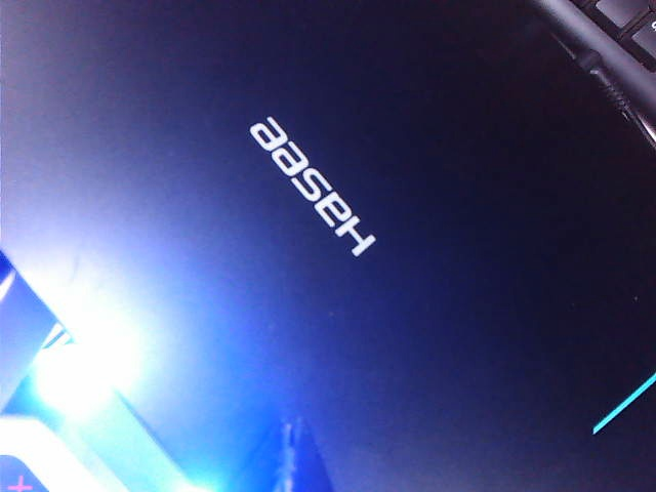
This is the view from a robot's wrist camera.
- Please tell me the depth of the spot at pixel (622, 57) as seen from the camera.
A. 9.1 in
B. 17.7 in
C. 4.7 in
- A.
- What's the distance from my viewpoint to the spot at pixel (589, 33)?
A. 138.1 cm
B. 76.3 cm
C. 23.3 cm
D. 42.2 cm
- C.
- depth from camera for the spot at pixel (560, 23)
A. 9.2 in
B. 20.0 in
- A.
